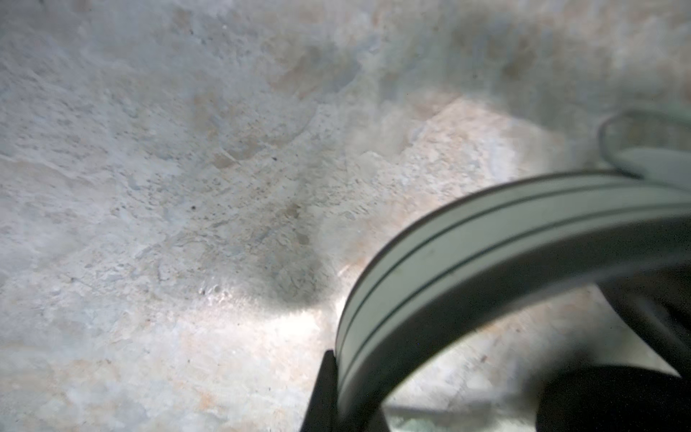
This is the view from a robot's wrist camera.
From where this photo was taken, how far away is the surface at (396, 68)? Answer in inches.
It's 4 inches away.
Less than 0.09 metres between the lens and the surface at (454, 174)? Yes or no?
no
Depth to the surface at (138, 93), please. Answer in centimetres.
9 centimetres, roughly.
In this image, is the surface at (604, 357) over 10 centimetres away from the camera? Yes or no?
yes
